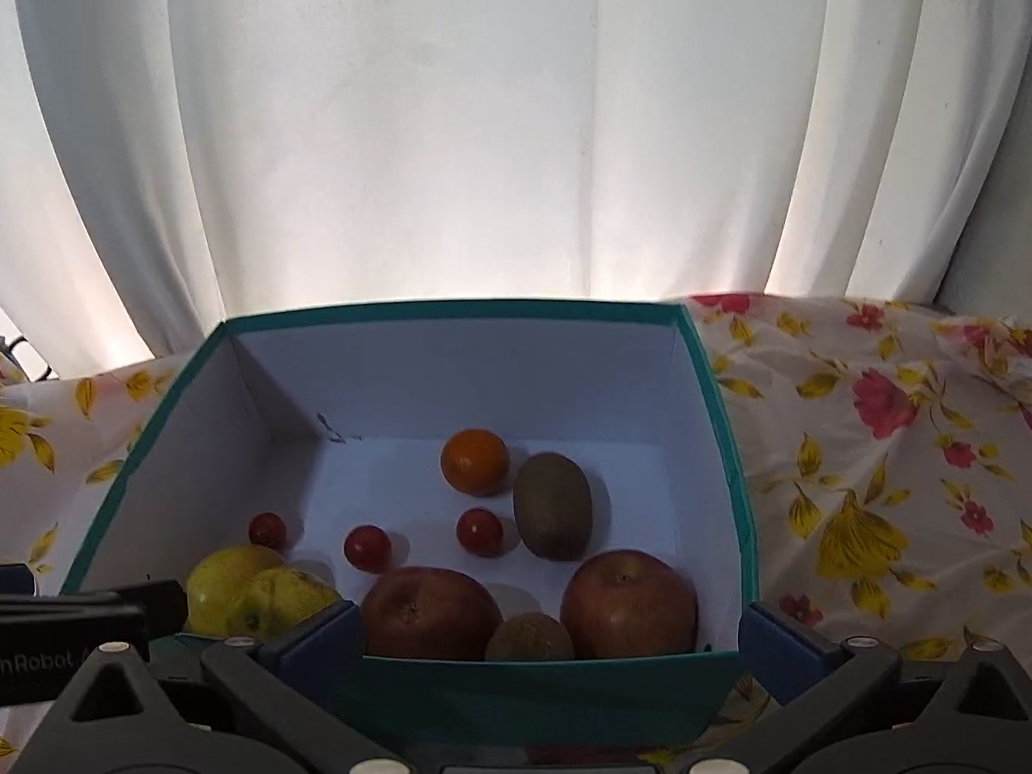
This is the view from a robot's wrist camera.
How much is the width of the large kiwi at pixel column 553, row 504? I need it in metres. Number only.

0.044

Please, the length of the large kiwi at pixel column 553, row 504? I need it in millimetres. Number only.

64

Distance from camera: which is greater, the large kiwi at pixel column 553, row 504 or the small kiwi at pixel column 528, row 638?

large kiwi

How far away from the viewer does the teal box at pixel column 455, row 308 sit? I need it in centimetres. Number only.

31.7

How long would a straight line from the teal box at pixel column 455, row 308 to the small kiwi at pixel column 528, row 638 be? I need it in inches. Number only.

7.5

